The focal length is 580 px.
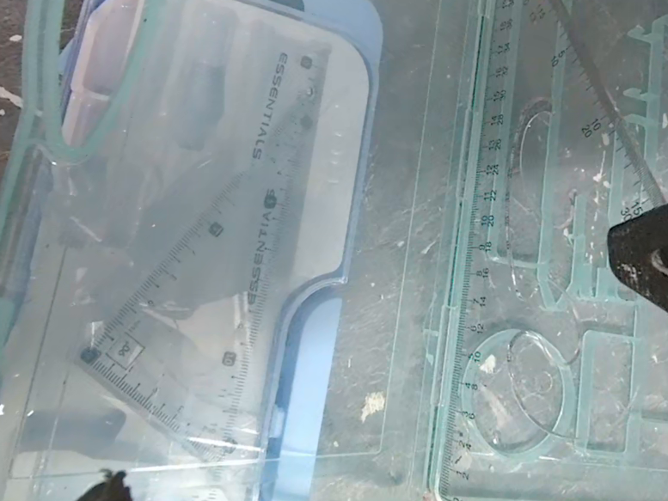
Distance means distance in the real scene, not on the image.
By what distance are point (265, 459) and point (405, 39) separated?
0.163 metres

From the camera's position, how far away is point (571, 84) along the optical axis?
0.254 m

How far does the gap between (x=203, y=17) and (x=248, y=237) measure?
0.074 m

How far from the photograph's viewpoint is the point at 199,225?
0.202 m

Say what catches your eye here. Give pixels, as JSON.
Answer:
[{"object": "thin clear ruler", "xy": [599, 102]}, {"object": "clear teal case", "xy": [588, 378]}]

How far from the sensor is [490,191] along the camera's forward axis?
244 mm

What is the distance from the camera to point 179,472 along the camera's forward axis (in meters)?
0.203

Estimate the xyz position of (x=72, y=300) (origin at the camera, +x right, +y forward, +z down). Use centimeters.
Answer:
(-8.1, 19.8, 1.3)

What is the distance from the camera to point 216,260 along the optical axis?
0.203 meters

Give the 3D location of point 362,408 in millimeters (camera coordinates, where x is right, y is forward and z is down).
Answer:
(12, 228, 55)

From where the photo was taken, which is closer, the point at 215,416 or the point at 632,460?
the point at 215,416

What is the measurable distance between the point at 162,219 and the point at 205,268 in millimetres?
21

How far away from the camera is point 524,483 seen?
0.238 m

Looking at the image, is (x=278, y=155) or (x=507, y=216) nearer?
(x=278, y=155)

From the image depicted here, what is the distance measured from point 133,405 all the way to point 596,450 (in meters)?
0.186

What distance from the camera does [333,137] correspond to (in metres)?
0.213

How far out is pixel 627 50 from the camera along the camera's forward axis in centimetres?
26.1

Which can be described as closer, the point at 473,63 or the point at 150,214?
the point at 150,214
